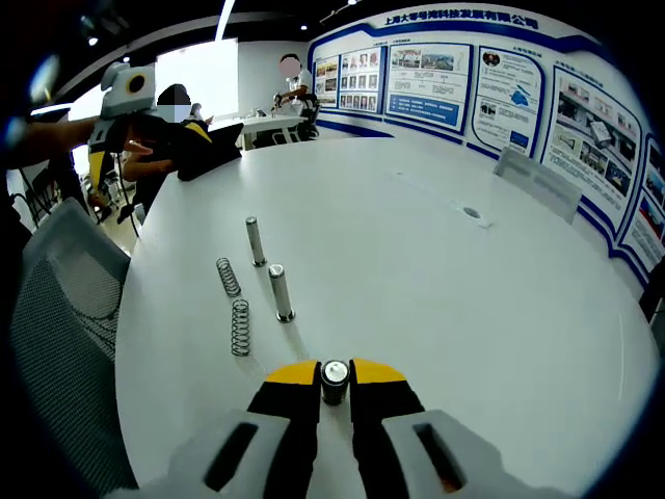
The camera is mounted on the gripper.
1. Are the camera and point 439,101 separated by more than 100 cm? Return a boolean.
True
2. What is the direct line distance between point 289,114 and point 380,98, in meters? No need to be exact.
Roughly 1.24 m in a straight line.
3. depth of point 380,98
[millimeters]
That's 2338 mm.
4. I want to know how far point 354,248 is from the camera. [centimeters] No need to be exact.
About 27 cm from the camera.
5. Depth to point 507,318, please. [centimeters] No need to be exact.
The depth is 19 cm.
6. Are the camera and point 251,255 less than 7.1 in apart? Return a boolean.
False
